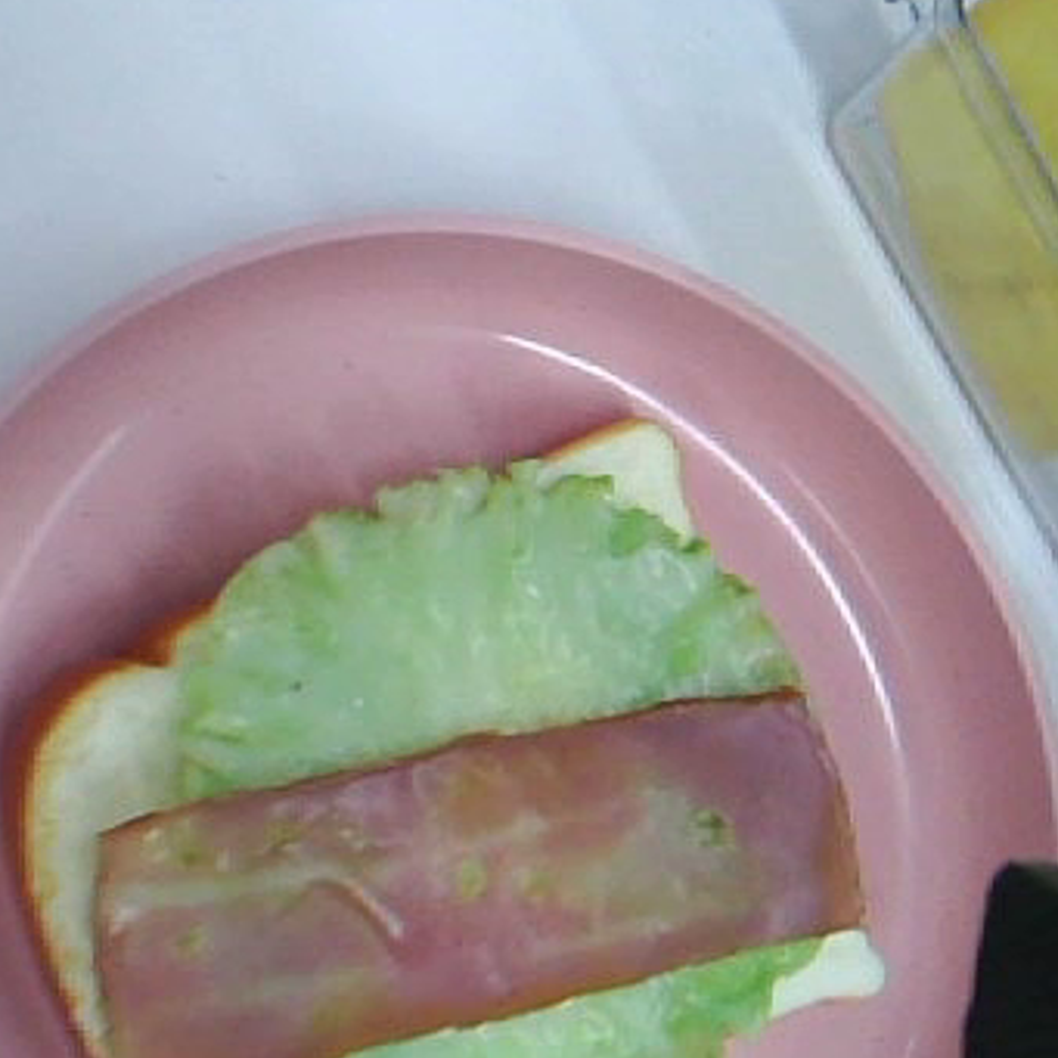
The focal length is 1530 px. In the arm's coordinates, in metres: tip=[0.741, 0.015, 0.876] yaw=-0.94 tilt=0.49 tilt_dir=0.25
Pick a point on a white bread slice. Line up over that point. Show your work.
White bread slice: at (103, 755)
Spot straight below the gripper: (189, 855)
Gap right in the image ≈ -0.013 m
Gap up in the image ≈ 0.014 m
Image right, in the arm's axes = (cos(yaw), sin(yaw)) = (cos(-0.94), sin(-0.94)) = (0.590, -0.808)
Image up, in the arm's axes = (-sin(yaw), cos(yaw)) = (0.808, 0.590)
Move = gap right * image right + gap up * image up = -0.013 * (0.590, -0.808) + 0.014 * (0.808, 0.590) = (0.004, 0.019) m
Target = tip + move = (0.741, 0.015) + (0.004, 0.019) = (0.745, 0.034) m
Length of the move = sqrt(0.004^2 + 0.019^2) = 0.019 m
Lined up before the move (within 0.02 m)? 0.019 < 0.02, so yes
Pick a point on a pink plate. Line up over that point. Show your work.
Pink plate: at (305, 370)
Spot straight below the gripper: (189, 855)
Gap right in the image ≈ 0.021 m
Gap up in the image ≈ 0.083 m
Image right, in the arm's axes = (cos(yaw), sin(yaw)) = (cos(-0.94), sin(-0.94)) = (0.590, -0.808)
Image up, in the arm's axes = (-sin(yaw), cos(yaw)) = (0.808, 0.590)
Move = gap right * image right + gap up * image up = 0.021 * (0.590, -0.808) + 0.083 * (0.808, 0.590) = (0.079, 0.032) m
Target = tip + move = (0.741, 0.015) + (0.079, 0.032) = (0.820, 0.047) m
Length of the move = sqrt(0.079^2 + 0.032^2) = 0.085 m
Lined up before the move (within 0.02 m)? 0.085 >= 0.02, so no
